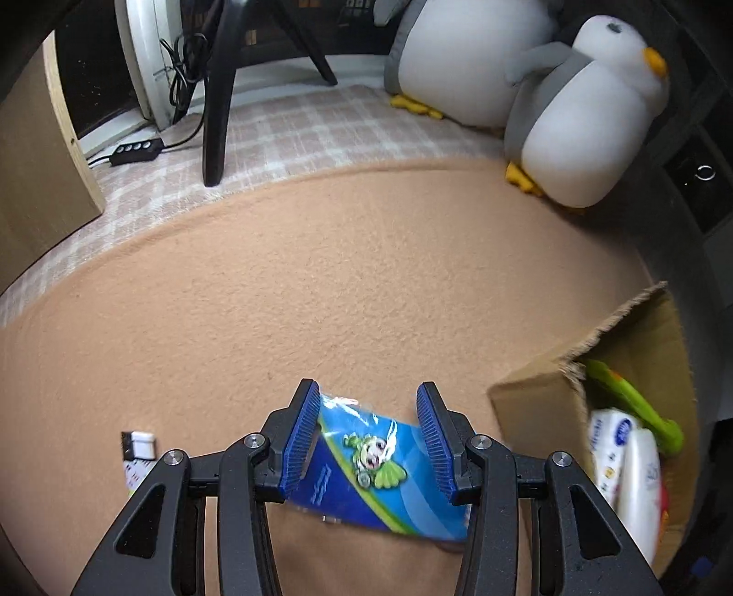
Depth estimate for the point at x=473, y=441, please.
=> 3.0in.
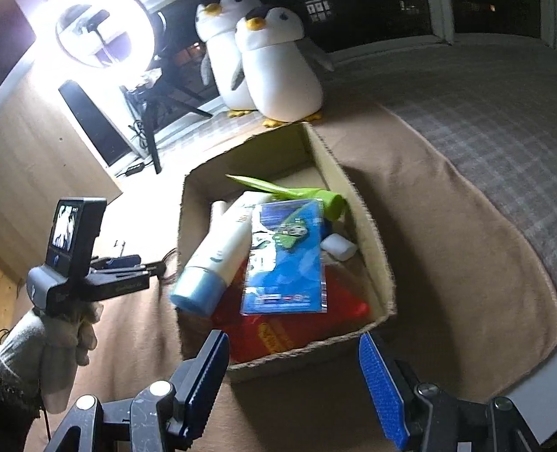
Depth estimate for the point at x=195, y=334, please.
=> 8.2in.
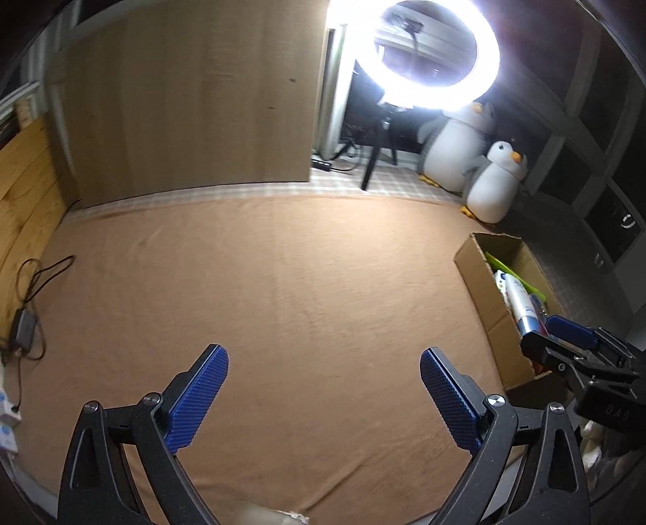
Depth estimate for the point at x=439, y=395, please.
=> 3.4in.
